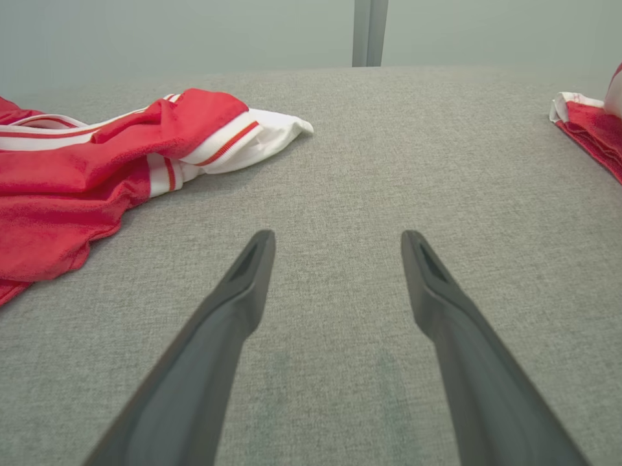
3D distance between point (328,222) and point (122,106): 0.237 meters
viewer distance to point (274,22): 0.586 meters
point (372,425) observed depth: 0.127 meters
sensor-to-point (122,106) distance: 0.292 meters
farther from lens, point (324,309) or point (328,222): Point (328,222)
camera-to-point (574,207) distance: 0.190 meters
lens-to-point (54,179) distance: 0.184 meters
